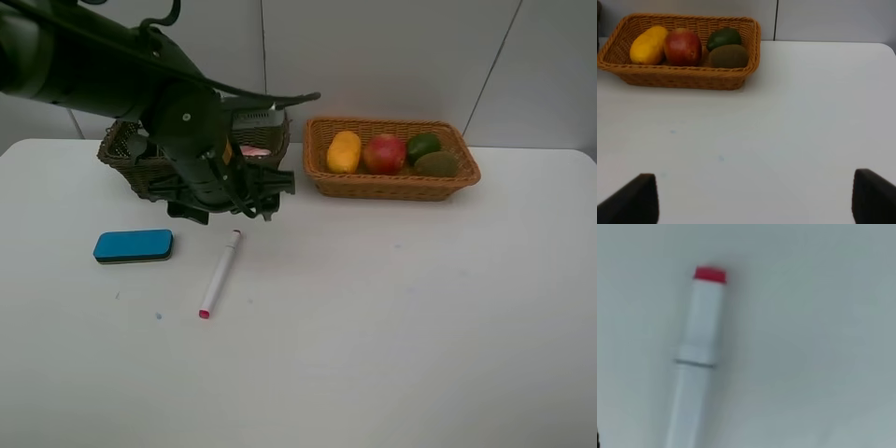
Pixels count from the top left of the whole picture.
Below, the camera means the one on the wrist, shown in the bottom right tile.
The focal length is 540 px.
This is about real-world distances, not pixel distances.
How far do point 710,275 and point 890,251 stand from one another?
0.07 metres

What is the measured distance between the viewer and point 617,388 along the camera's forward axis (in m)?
0.21

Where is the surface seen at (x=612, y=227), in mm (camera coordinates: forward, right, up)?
(210, -52, 42)

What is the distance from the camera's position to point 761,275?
21.2cm

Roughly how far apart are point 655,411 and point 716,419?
2.4 centimetres

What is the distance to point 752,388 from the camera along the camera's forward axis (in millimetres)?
213

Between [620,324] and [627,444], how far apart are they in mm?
47

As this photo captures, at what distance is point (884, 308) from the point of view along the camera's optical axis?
215mm

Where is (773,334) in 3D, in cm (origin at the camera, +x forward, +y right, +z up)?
(21.3, 1.1, 0.1)

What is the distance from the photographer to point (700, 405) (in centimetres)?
19.9

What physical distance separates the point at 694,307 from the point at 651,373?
3.4cm

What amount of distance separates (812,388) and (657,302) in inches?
2.75

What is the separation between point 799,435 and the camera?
214 mm

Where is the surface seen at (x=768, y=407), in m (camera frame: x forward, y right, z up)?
(0.214, 0.009, -0.028)

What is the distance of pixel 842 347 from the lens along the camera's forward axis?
0.21m

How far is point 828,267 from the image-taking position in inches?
8.40

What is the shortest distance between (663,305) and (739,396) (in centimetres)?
4.6

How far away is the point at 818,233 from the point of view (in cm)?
21.3
